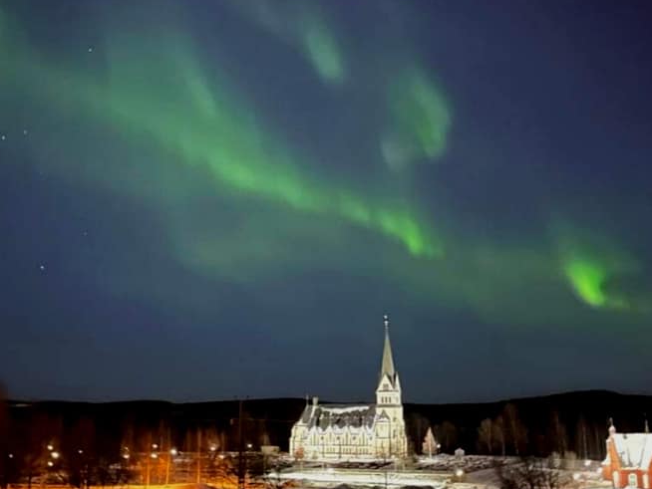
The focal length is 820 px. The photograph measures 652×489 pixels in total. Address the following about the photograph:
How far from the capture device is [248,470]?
71.5 metres

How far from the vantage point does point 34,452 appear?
7295cm

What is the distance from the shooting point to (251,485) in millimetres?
69087

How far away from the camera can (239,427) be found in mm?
30342
